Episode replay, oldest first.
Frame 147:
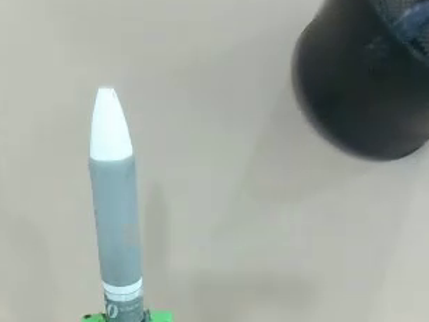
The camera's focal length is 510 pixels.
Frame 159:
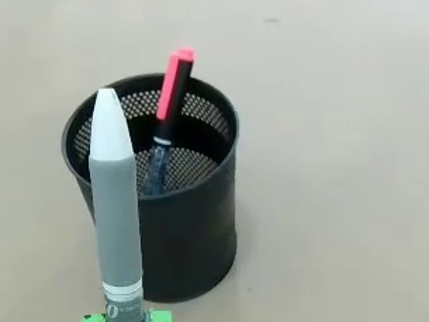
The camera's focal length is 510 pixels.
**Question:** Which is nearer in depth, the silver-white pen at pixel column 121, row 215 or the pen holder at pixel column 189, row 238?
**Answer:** The silver-white pen

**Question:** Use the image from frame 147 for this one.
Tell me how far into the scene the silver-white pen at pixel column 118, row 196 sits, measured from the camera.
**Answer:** ~12 cm

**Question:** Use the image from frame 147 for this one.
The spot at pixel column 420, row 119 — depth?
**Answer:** ~19 cm

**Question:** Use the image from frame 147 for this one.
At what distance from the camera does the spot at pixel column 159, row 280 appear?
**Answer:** ~22 cm

